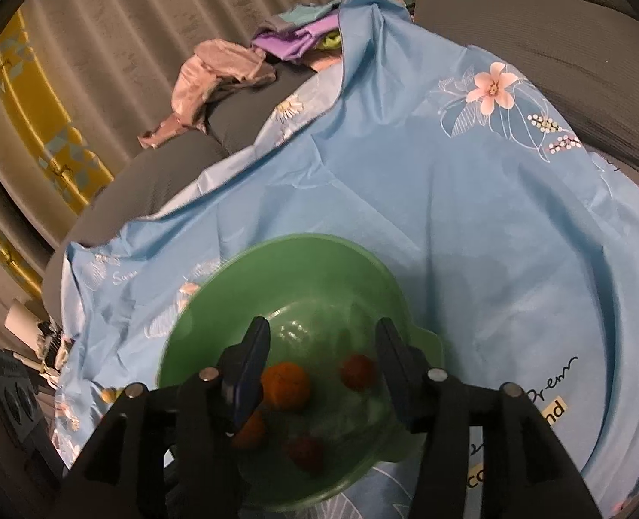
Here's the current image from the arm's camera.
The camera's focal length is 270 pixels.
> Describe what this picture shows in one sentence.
Black gripper fingers reach toward a green plastic bowl holding a few orange and reddish-brown round fruits, set on a light blue cloth with a floral print, with a dark sofa behind it.
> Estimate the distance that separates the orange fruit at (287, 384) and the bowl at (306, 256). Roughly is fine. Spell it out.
One hundred four millimetres.
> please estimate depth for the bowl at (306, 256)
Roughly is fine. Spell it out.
Two hundred seventeen millimetres.
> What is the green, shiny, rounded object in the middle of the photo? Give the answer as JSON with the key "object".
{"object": "bowl"}
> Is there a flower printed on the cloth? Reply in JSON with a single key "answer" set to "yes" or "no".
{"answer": "yes"}
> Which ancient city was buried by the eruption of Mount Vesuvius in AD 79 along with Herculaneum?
Pompeii
